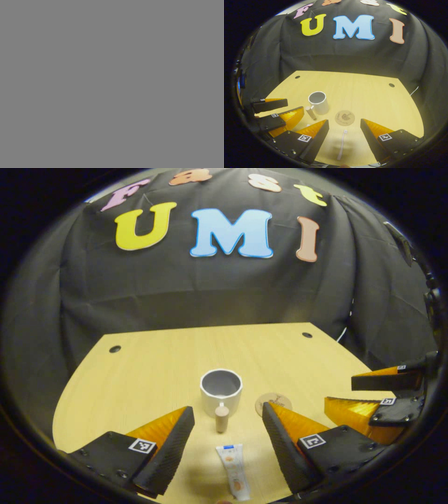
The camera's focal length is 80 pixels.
Which has the lower depth value, the coaster at column 344, row 118 or the counter at column 370, row 98?
The coaster.
Is point column 308, row 62 nearer the camera than point column 340, row 127 is?
No.
how far the coaster at column 344, row 118 from the counter at column 370, row 98
Around 207 mm.
